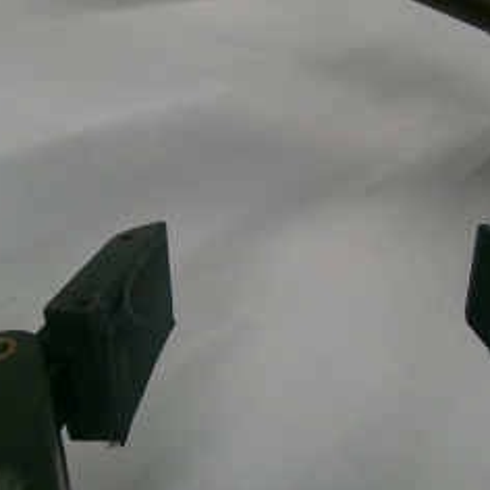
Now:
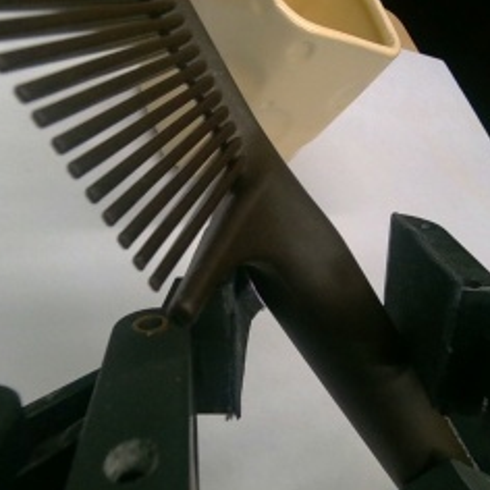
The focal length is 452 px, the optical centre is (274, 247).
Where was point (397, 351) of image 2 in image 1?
moved
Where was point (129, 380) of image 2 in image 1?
on the gripper
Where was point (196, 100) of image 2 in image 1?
moved
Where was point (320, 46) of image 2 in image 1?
out of view
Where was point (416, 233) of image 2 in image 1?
on the gripper
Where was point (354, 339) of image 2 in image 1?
moved
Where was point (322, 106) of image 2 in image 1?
out of view
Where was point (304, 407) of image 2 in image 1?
[304, 127]
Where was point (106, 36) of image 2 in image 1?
moved
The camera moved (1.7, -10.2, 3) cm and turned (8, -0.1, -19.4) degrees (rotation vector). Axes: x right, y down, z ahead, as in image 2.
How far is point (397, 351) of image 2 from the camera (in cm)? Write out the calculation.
In image 1: it moved, so can't triangulate
Depth by eye ≈ 9.2 cm
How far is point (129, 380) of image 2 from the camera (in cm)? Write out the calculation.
In image 1: it moves with the camera, so can't triangulate
Depth by eye ≈ 6.2 cm
